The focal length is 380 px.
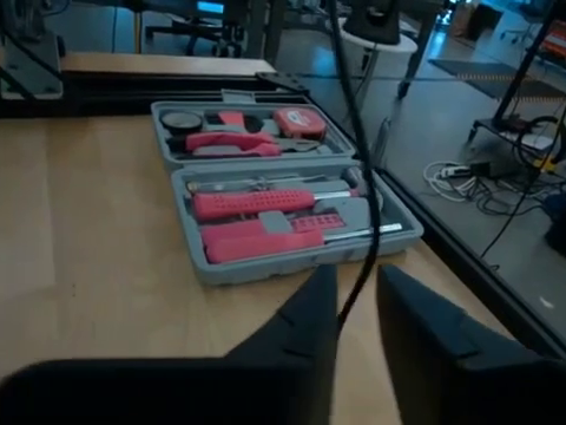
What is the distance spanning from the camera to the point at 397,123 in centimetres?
251.0

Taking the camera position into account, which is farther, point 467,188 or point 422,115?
point 422,115

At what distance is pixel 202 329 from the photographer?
0.26m

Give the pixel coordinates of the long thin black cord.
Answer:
(367,161)

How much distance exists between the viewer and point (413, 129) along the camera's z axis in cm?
247.1

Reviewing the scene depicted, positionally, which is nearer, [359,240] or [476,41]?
[359,240]

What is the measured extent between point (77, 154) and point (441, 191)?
6.147 feet

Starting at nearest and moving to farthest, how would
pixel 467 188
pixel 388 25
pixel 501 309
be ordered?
1. pixel 501 309
2. pixel 388 25
3. pixel 467 188

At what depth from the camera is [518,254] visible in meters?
1.65

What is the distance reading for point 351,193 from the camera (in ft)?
1.22

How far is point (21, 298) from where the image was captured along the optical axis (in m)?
0.26

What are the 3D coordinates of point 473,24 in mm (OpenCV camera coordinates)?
(2045, -2026, 3921)

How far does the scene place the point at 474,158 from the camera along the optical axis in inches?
90.08

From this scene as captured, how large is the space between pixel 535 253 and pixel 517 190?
544 mm

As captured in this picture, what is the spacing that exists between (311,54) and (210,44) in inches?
31.43

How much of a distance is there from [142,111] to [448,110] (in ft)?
9.40

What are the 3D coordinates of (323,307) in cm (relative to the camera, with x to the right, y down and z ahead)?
(0.8, 1.9, 7.6)

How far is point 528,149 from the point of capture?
6.903 feet
